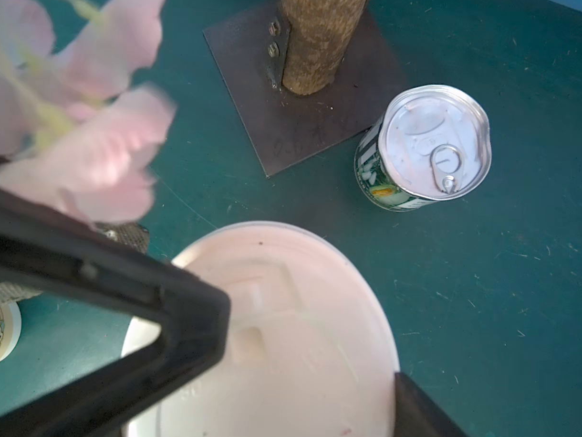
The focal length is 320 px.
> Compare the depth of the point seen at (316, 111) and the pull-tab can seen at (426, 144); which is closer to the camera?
pull-tab can
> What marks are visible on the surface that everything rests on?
Light scratches and specks
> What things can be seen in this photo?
A can, a round whitish object, pink petals, a wooden post on a dark square base, and black gripper parts are on or above a green surface.
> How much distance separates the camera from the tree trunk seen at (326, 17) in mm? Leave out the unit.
198
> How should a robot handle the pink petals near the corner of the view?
Gently, without crushing or pulling them
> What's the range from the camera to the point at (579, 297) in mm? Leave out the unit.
291
